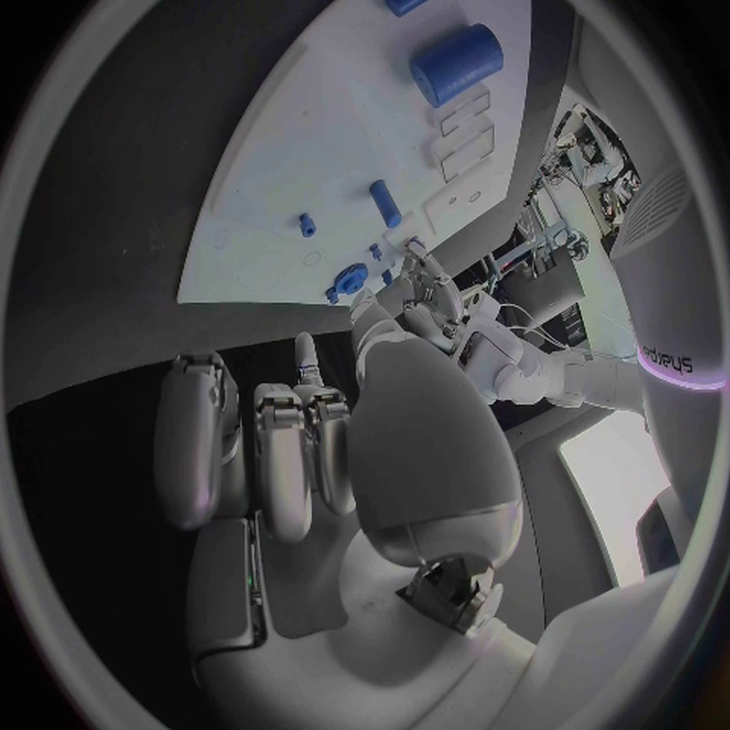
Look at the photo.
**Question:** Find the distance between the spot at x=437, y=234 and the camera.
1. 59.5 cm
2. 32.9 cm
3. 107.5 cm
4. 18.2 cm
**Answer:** 2

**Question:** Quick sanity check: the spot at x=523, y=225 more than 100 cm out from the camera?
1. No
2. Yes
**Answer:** 2

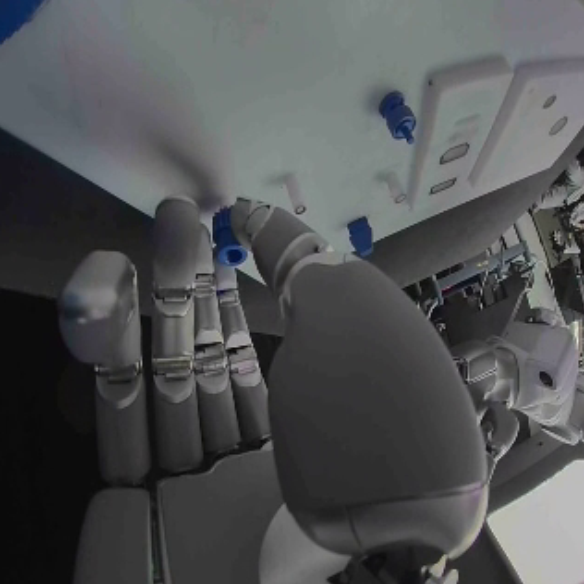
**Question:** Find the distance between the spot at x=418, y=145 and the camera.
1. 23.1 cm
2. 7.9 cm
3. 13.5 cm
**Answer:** 3

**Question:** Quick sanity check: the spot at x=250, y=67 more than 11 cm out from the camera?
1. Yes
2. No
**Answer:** 2

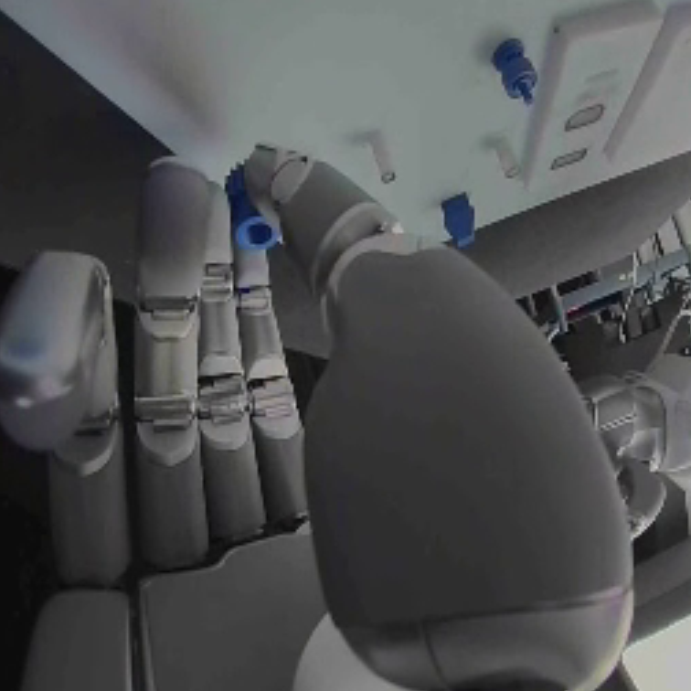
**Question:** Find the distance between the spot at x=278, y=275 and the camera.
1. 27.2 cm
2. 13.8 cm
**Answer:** 1

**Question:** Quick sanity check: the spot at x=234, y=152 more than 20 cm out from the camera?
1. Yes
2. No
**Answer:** 2

